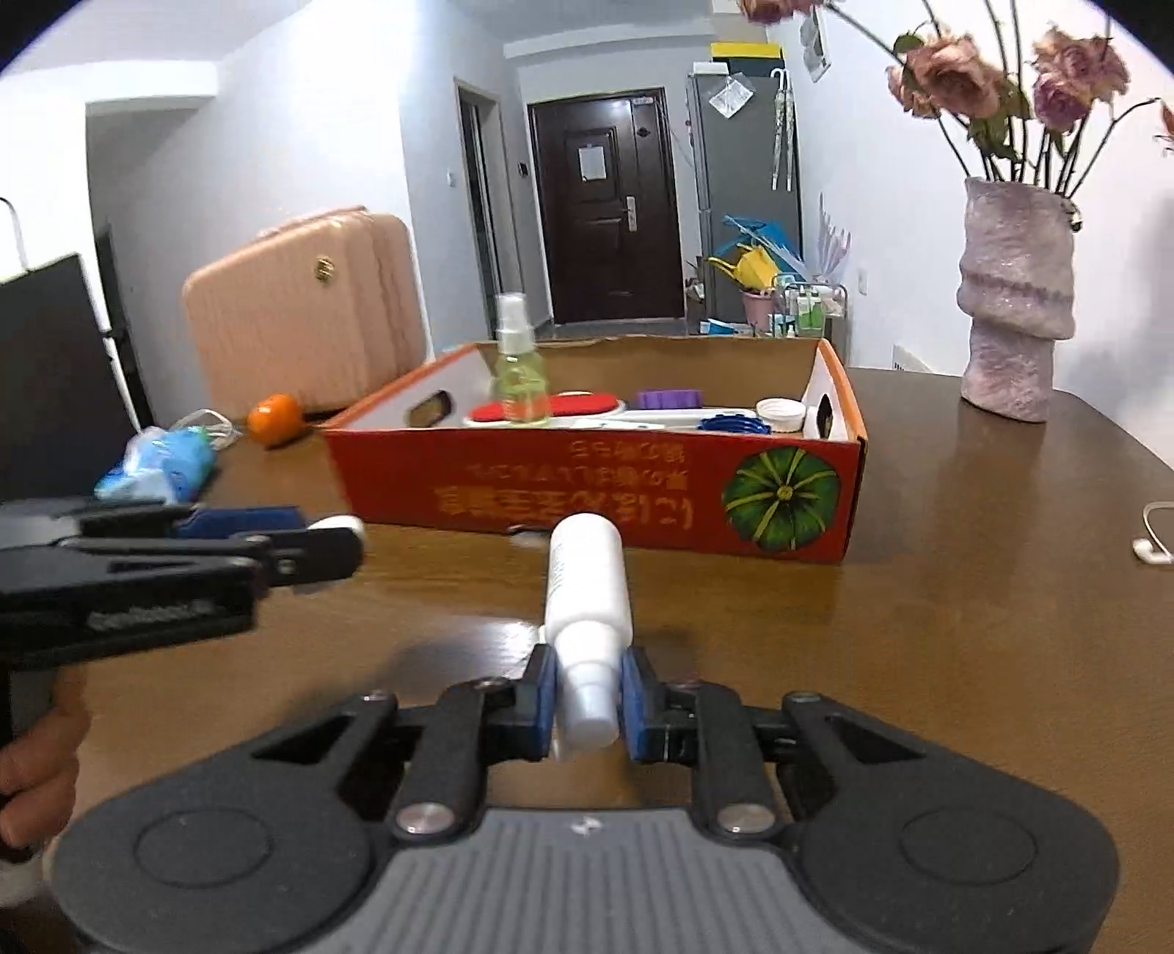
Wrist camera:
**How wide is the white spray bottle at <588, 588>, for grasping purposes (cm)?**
Roughly 2.7 centimetres.

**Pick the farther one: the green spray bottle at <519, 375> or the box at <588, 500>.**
The green spray bottle is more distant.

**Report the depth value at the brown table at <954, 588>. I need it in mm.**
The depth is 241 millimetres.

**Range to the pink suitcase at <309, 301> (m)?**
Roughly 0.521 metres.

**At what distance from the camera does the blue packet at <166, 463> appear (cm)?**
About 41.5 centimetres.

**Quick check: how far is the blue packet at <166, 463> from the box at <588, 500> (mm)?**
It's about 433 millimetres.

